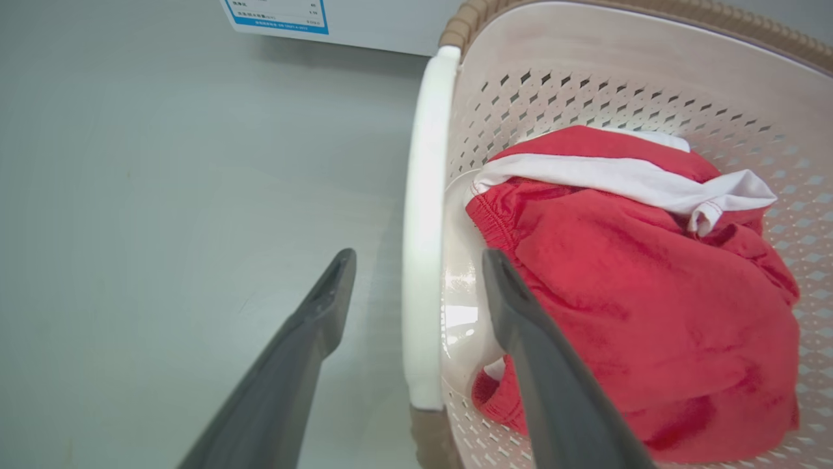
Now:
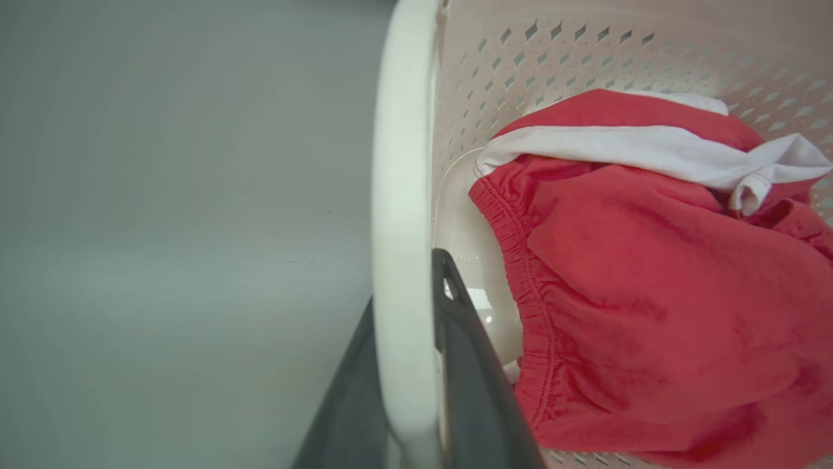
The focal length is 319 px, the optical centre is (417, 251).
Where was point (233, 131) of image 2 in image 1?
[140, 308]
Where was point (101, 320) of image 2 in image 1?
out of view
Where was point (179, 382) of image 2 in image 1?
out of view
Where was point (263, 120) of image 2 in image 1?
[193, 289]
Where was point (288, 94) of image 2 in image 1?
[238, 244]
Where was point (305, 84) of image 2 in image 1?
[268, 226]
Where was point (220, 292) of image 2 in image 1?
out of view
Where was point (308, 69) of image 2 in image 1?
[275, 201]
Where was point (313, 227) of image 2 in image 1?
out of view
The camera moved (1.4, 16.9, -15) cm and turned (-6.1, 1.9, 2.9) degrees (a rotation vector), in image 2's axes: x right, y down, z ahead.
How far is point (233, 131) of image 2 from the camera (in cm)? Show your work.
Match in image 1: (140, 308)
Lens distortion: too large to triangulate
Depth by eye ~ 36.6 cm
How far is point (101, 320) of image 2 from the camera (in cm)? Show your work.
Match in image 1: out of view, so can't triangulate
Depth by eye ~ 31.2 cm
